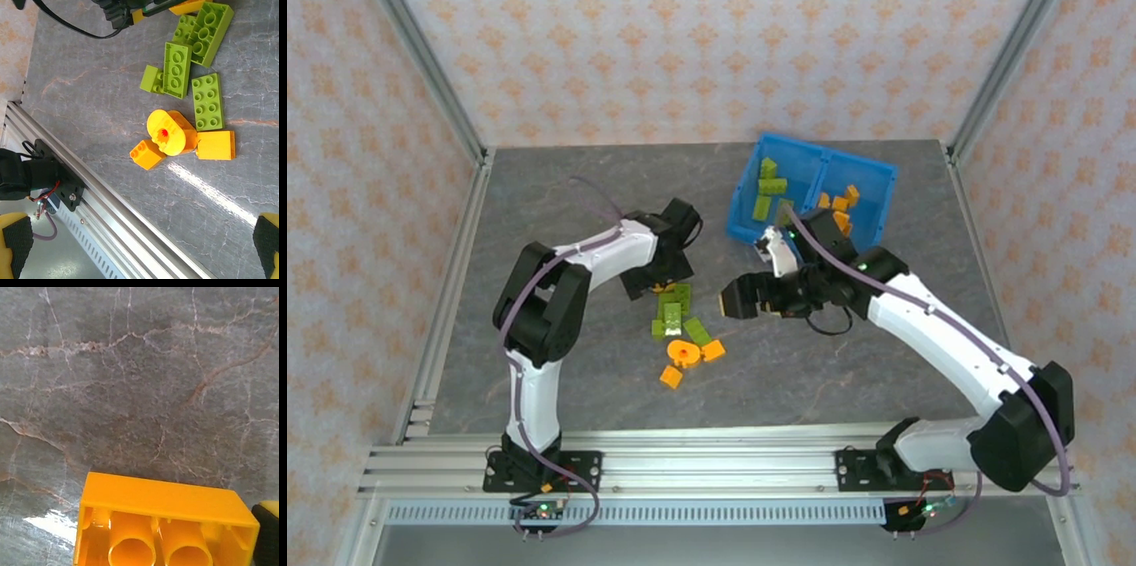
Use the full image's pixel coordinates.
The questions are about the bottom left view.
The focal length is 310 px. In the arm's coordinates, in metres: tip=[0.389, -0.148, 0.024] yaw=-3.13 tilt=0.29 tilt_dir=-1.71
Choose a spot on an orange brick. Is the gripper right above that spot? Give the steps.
Orange brick: at (166, 522)
Spot straight below the gripper: (123, 515)
Gap right in the picture ≈ 0.013 m
Gap up in the picture ≈ 0.000 m
Picture right, in the arm's axes = (cos(yaw), sin(yaw)) = (cos(-3.13), sin(-3.13)) = (-1.000, -0.012)
Picture up, in the arm's axes = (-sin(yaw), cos(yaw)) = (0.012, -1.000)
Move = gap right · picture right + gap up · picture up = 0.013 · (-1.000, -0.012) + 0.000 · (0.012, -1.000) = (-0.013, 0.000) m
Target = tip + move = (0.389, -0.148) + (-0.013, 0.000) = (0.376, -0.148) m
Length of the move = √((-0.013)² + 0.000²) = 0.013 m
Lined up (within 0.02 m)? 0.013 < 0.02, so yes
